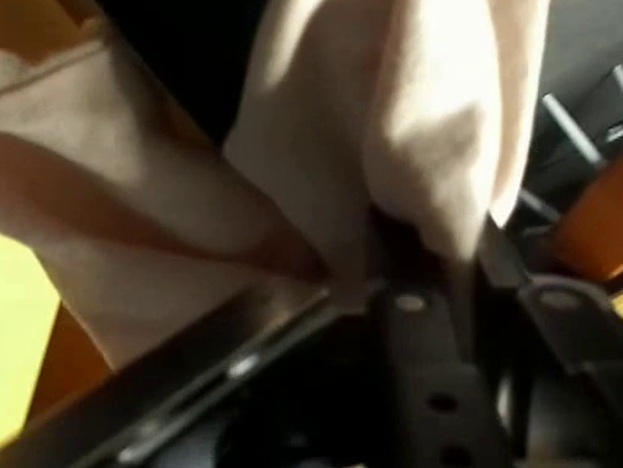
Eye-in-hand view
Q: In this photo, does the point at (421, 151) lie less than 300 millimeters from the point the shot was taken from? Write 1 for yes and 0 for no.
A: 1
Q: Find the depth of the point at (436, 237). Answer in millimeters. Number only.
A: 151
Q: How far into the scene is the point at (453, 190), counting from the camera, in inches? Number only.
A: 5.8
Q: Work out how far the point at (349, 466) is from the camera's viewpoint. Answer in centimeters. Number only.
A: 13.1
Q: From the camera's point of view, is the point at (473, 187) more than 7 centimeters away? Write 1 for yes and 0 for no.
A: 1
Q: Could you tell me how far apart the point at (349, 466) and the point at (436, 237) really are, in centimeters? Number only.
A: 4.1
